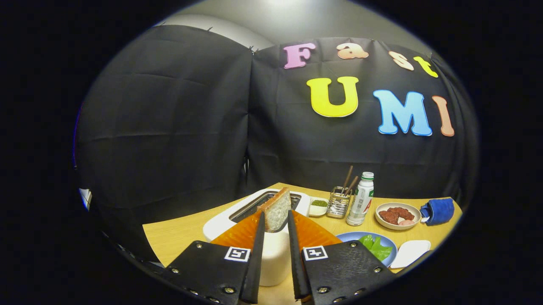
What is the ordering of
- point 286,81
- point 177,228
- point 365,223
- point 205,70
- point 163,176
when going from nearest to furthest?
point 177,228, point 365,223, point 163,176, point 205,70, point 286,81

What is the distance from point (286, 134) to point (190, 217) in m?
0.695

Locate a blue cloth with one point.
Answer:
(439,210)

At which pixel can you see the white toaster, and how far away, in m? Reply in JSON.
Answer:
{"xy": [220, 224], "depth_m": 0.157}

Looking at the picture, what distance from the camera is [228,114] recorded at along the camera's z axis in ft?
2.563

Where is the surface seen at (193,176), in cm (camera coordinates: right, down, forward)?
(-43.9, 13.2, 62.7)

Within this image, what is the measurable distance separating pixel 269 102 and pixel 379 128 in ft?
2.281

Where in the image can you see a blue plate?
(389, 242)

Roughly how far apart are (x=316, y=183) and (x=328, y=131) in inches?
13.34

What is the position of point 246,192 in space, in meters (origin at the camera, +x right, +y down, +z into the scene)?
(-0.217, 0.322, 0.967)

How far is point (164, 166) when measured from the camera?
19.50 inches

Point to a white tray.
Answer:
(410, 253)

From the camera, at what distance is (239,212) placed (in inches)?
8.10

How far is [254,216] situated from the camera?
4.95 inches

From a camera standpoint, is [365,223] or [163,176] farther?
[163,176]

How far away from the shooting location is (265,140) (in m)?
0.877

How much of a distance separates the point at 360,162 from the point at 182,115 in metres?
0.958

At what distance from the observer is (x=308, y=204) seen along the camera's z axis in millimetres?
231

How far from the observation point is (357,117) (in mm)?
611

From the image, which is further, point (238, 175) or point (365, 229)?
point (238, 175)

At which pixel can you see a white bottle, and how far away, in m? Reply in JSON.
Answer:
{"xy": [361, 199], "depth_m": 0.313}

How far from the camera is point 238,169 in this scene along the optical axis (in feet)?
2.892
